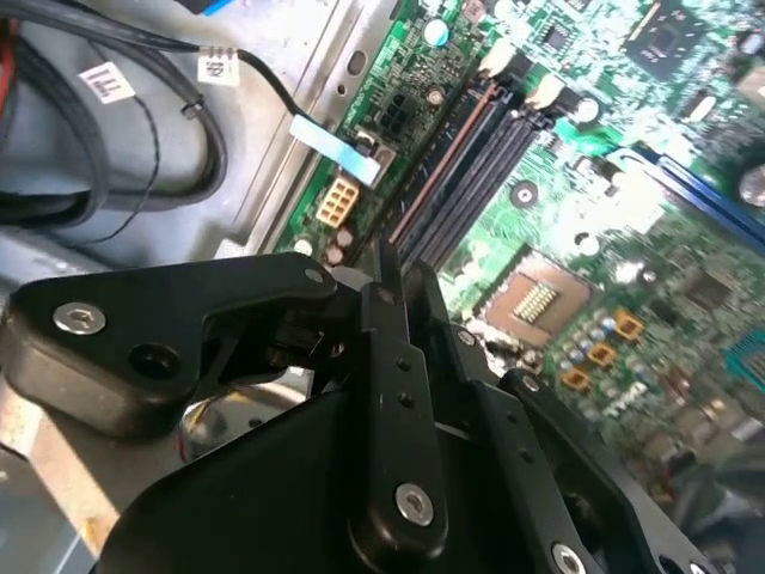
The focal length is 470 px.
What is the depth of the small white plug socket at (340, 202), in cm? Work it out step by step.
Actual size ≈ 1.2 cm
Endpoints: (326, 194), (351, 209)
Size in pixels = √((351 - 326)² + (209 - 194)²) = 29 px
Distance from the camera = focal length × actual size / size in pixels = 470 × 1.2 / 29 = 19.4 cm
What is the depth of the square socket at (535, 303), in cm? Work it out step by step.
Actual size ≈ 4.0 cm
Endpoints: (515, 337), (558, 267)
Size in pixels = √((558 - 515)² + (337 - 267)²) = 82 px
Distance from the camera = focal length × actual size / size in pixels = 470 × 4.0 / 82 = 22.9 cm
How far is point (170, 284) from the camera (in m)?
0.083
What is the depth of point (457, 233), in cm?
20.2
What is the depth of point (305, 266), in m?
0.113
